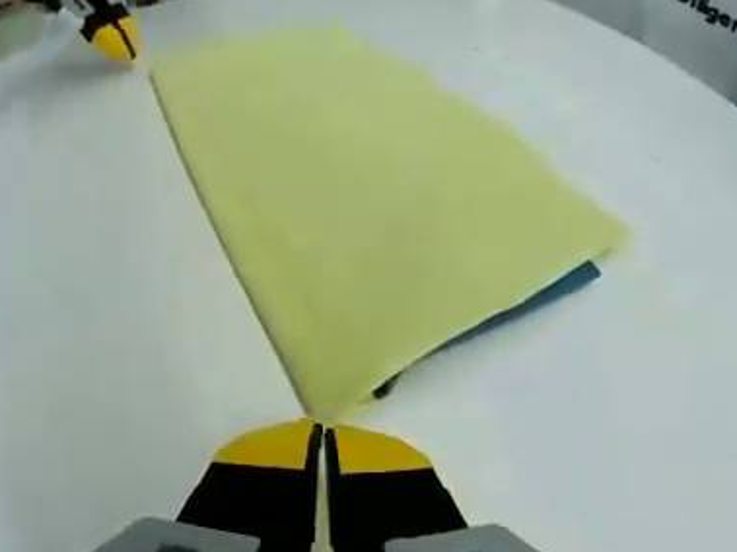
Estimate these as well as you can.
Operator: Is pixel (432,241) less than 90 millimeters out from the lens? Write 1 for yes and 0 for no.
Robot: 0
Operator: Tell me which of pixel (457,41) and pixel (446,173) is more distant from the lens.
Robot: pixel (457,41)
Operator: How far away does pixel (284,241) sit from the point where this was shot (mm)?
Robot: 199 millimeters
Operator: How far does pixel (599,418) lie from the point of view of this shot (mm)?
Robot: 154 millimeters
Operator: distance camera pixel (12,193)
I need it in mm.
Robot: 207 millimeters
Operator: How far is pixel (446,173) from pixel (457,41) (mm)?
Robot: 293 millimeters
